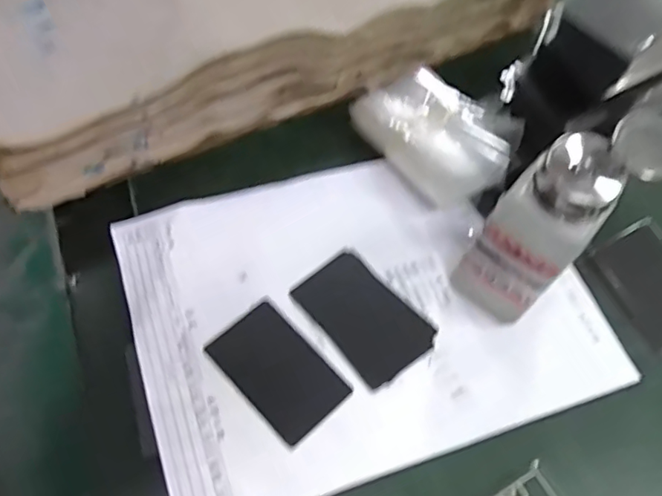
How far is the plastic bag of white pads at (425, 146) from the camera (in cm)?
40.6
